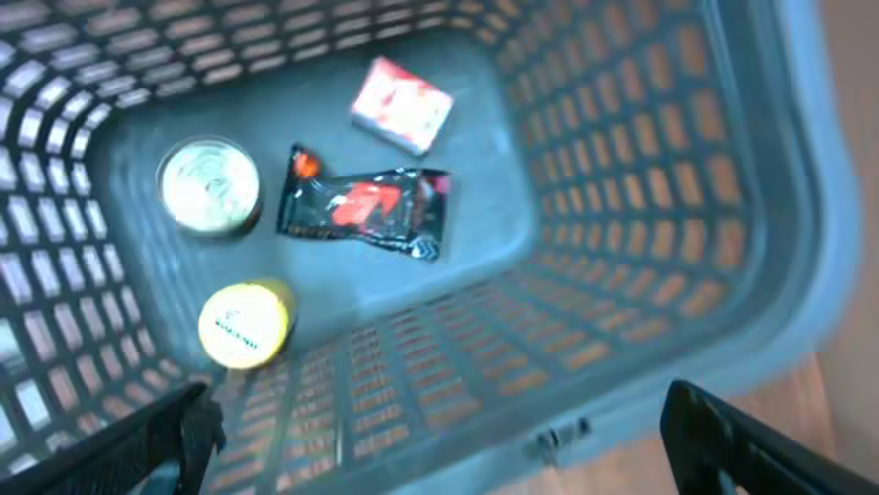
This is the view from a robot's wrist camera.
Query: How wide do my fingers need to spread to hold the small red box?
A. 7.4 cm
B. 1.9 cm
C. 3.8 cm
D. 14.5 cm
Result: A.
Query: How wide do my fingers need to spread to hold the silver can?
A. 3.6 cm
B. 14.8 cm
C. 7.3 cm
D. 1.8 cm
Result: C.
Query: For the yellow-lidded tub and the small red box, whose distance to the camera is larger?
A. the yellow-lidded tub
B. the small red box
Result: B.
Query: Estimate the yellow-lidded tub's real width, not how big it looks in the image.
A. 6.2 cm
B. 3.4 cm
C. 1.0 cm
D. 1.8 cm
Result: A.
